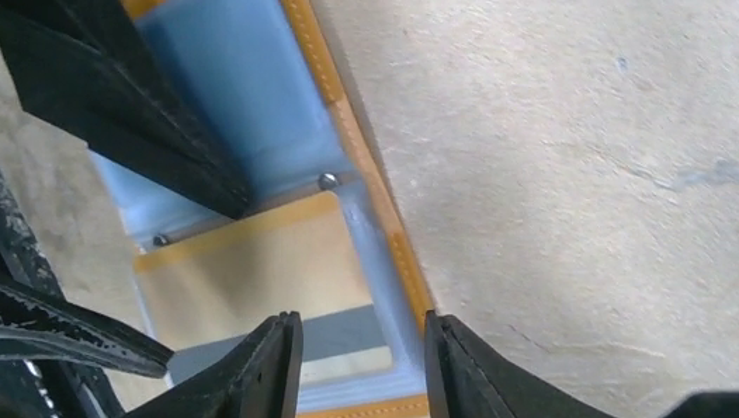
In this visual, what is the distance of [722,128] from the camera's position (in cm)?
14.5

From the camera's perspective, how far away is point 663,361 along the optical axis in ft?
0.541

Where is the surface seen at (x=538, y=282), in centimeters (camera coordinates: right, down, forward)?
(4.8, 2.1, 17.3)

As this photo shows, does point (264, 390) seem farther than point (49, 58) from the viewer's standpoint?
No

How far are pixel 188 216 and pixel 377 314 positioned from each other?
7.4 cm

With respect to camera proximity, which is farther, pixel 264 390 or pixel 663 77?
pixel 663 77

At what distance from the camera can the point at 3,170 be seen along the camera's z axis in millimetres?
247

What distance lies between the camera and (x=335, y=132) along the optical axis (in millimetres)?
177

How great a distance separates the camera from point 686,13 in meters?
0.142

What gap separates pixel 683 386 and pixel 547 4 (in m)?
0.108

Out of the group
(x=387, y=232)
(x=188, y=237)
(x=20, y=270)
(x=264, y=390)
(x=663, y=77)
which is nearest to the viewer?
(x=264, y=390)

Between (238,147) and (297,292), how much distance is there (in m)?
0.048

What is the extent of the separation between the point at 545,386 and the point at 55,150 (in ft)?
0.683

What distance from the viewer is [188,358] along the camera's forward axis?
208 mm

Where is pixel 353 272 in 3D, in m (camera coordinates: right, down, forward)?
(-0.005, 0.018, 0.178)

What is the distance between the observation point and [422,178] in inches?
7.00

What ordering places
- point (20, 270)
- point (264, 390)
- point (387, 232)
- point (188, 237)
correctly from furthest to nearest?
1. point (20, 270)
2. point (188, 237)
3. point (387, 232)
4. point (264, 390)

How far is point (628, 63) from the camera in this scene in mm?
150

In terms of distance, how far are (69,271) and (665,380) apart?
0.218m

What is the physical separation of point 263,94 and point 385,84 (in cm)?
3.6

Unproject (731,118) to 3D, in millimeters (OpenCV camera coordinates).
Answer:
(87, -22, 144)

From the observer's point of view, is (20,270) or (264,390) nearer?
(264,390)

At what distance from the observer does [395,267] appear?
181 millimetres
